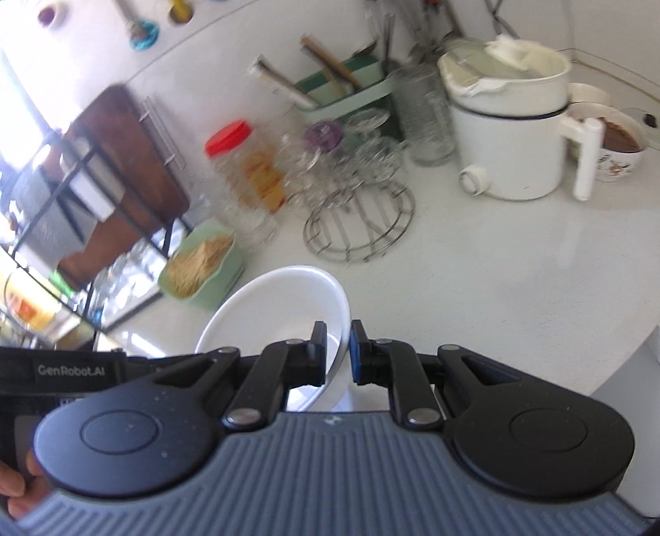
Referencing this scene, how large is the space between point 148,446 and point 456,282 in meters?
0.337

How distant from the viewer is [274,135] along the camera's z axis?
47.0 centimetres

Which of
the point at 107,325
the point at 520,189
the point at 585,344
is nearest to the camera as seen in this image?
the point at 585,344

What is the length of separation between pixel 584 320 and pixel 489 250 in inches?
5.79

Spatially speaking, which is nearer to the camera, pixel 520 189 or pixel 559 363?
pixel 559 363

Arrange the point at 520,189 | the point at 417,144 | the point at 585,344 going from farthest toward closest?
the point at 417,144 > the point at 520,189 > the point at 585,344

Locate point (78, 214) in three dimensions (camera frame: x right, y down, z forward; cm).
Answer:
(-44.4, -6.7, 38.8)

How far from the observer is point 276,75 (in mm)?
410

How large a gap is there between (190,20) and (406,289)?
21.87 inches

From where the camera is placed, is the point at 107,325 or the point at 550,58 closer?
the point at 550,58

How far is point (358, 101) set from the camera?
448 mm

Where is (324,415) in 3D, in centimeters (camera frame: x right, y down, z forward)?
(-0.2, 3.3, 5.6)

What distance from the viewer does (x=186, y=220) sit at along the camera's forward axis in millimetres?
627

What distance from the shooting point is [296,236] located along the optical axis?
1.594 feet

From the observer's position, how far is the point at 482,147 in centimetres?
33.0

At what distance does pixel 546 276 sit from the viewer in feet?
0.931

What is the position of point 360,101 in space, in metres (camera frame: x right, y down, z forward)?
(0.042, -0.245, 0.448)

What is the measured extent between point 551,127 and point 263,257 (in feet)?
1.485

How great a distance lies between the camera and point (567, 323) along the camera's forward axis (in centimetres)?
24.1

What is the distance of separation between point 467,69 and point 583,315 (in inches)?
11.57

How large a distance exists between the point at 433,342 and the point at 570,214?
25.7 centimetres

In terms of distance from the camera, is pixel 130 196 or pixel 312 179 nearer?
pixel 312 179

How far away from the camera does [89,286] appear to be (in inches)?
21.30
